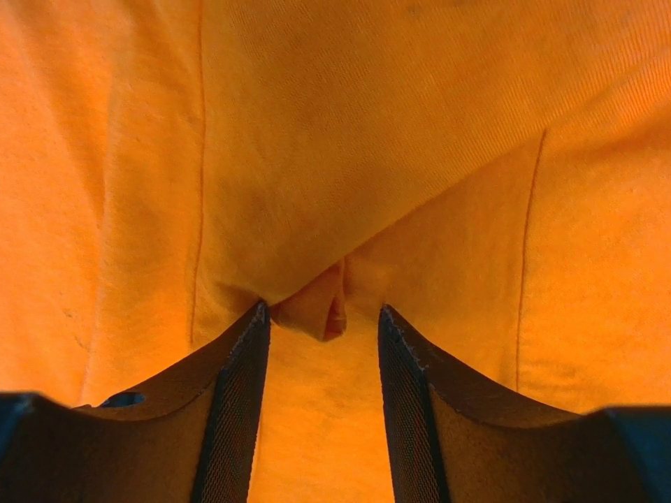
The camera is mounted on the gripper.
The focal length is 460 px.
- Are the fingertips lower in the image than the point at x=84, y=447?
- No
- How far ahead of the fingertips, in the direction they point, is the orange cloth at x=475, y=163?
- 1.0cm
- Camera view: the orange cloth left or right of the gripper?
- Right
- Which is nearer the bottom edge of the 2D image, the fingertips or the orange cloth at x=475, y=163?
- The fingertips
